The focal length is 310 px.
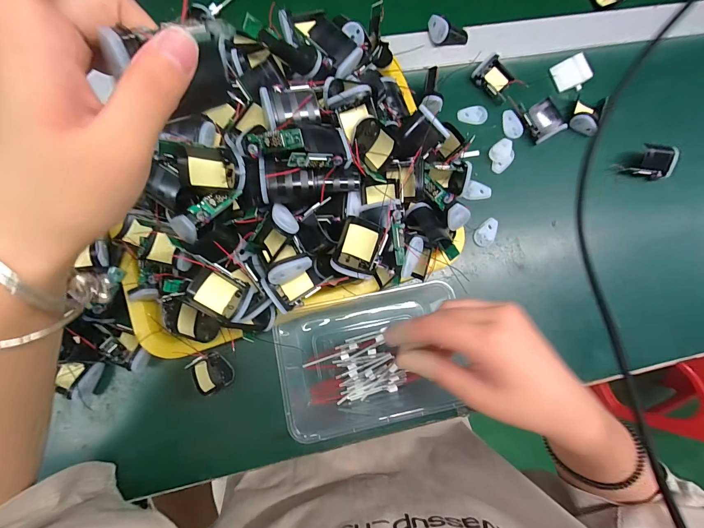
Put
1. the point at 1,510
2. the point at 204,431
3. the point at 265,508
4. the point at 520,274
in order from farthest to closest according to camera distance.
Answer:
the point at 520,274 > the point at 204,431 > the point at 265,508 > the point at 1,510

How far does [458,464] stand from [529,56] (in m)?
0.485

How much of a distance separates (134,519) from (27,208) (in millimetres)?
227

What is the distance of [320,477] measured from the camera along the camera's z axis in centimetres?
33.2

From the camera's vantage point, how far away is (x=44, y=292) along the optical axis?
132mm

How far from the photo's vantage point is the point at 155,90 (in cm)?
11.6

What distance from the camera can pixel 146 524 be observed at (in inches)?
8.96

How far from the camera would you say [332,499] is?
0.864 ft

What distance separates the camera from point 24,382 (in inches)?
6.14

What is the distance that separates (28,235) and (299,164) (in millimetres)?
154

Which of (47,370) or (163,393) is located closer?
(47,370)

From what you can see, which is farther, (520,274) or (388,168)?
(520,274)

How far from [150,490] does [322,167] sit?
328 millimetres

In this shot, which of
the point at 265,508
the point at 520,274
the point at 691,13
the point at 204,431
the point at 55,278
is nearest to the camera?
the point at 55,278

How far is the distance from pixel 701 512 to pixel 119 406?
471 millimetres

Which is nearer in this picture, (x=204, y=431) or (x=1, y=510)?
(x=1, y=510)

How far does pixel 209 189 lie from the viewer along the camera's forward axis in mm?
235

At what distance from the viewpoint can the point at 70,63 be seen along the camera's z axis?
0.349 ft

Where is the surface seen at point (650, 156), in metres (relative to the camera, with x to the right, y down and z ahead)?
(0.345, -0.124, 0.363)

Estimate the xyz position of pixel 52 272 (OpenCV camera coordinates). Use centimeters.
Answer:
(-12.4, 0.3, 13.0)

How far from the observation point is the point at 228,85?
26.0 centimetres

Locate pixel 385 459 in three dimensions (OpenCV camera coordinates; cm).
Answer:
(3.8, 22.6, 36.3)

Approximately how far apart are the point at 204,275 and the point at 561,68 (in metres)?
0.472
